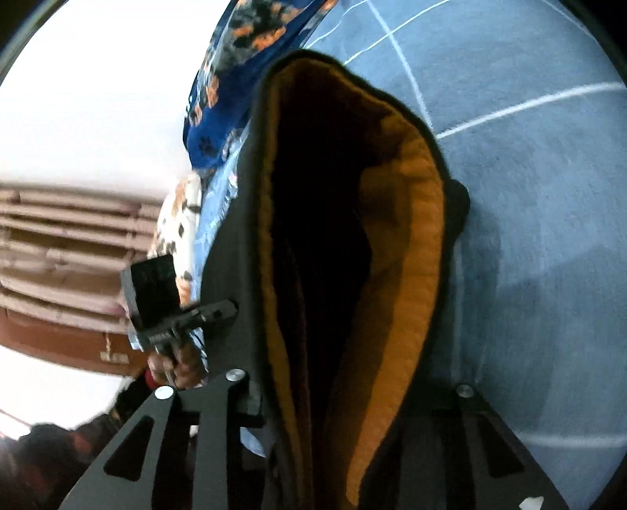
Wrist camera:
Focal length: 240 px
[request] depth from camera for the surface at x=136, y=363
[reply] About 98.6 cm
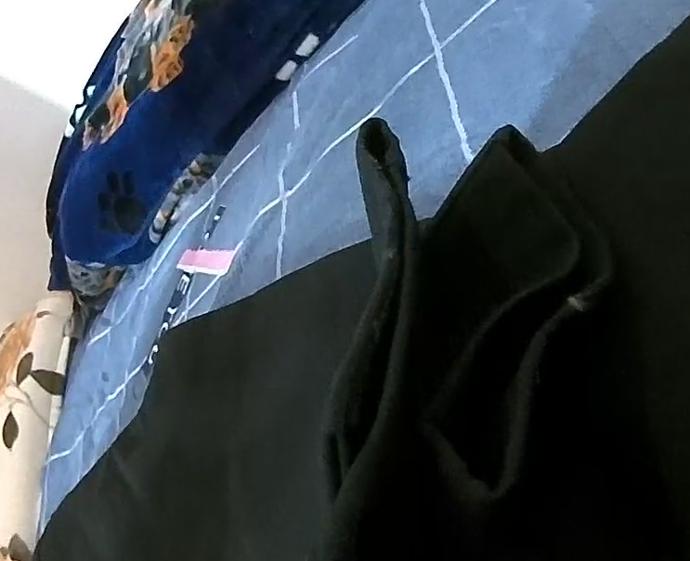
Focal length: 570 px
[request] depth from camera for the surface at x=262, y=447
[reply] About 20.9 cm
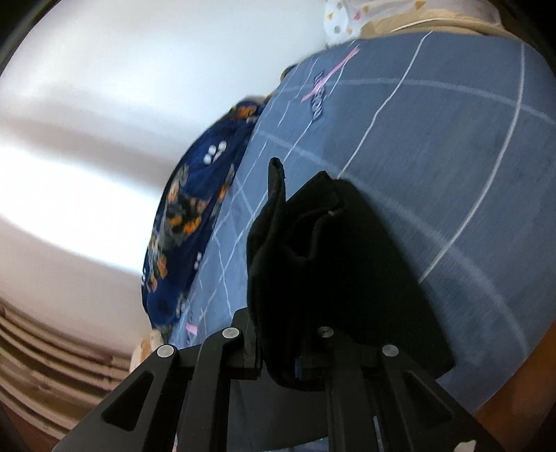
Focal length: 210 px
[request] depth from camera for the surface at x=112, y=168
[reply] About 49.6 cm
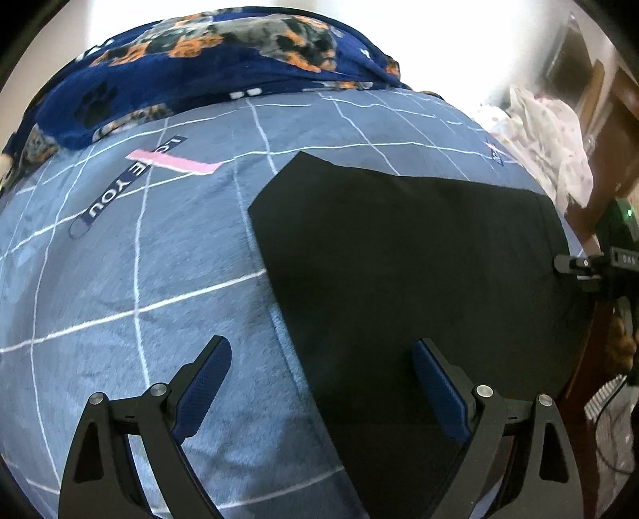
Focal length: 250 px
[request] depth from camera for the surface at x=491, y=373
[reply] About 12.2 cm
